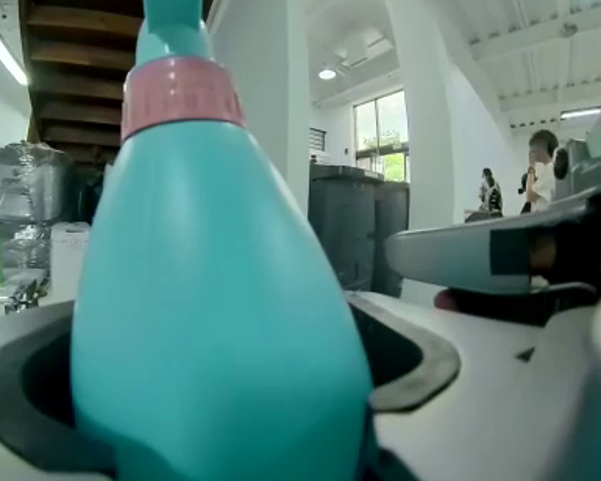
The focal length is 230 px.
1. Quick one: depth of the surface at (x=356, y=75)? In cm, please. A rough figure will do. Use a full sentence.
Along the camera's viewing axis, the surface at (x=356, y=75) is 621 cm out.
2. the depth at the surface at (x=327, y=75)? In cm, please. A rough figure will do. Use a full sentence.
The surface at (x=327, y=75) is at a depth of 633 cm.
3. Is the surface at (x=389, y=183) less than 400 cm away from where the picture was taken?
Yes.
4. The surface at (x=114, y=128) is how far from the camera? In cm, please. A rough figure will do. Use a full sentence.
Seen from the camera, the surface at (x=114, y=128) lies at a depth of 156 cm.
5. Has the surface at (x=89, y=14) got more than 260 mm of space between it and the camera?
Yes.
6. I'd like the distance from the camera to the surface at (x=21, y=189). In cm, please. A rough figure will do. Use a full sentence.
The surface at (x=21, y=189) has a depth from the camera of 64 cm.
